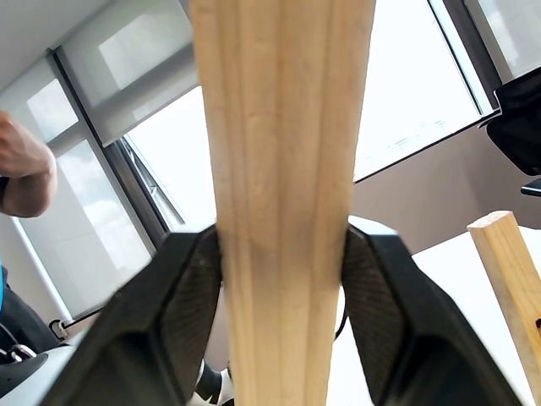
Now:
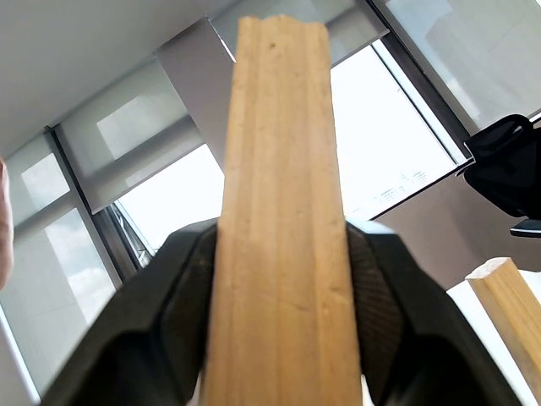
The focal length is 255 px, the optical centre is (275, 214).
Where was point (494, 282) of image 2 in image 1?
[492, 232]
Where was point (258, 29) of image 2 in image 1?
out of view
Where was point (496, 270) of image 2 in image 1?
[497, 221]
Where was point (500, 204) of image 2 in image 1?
[517, 160]
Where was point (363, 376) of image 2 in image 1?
on the gripper
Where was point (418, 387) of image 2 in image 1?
on the gripper
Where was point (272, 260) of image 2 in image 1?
moved
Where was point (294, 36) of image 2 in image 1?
out of view
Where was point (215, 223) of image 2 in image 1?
on the gripper
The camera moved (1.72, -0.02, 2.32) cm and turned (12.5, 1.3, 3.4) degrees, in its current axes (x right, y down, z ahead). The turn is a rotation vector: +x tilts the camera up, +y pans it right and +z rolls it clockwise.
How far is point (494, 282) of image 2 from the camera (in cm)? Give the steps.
Same point in image 1: (492, 232)
Lens distortion: small
Corrected for the turn = (492, 232) rotated by (-12.5, -1.3, -3.4) degrees = (492, 276)
Disparity in y = 276 - 282 = -6 px, too small to triangulate
Depth ~ 20.8 cm
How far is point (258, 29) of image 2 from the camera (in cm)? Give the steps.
Same point in image 1: out of view, so can't triangulate
Depth ~ 12.1 cm
